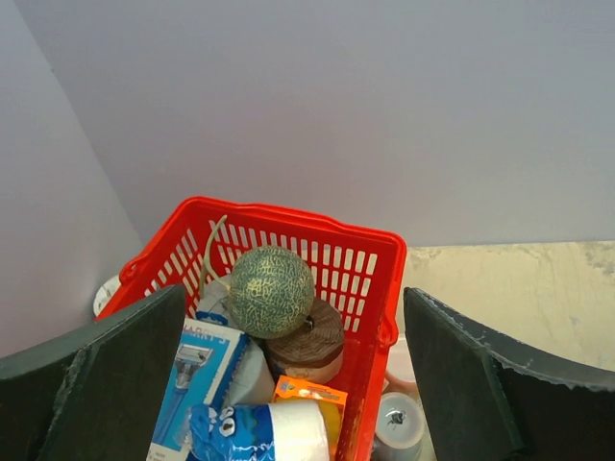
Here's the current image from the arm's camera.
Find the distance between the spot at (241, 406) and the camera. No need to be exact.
About 429mm
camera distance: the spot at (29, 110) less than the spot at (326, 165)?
Yes
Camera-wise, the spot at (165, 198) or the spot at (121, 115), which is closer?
The spot at (121, 115)
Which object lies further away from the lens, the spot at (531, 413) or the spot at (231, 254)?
The spot at (231, 254)
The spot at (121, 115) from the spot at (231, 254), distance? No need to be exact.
About 264mm
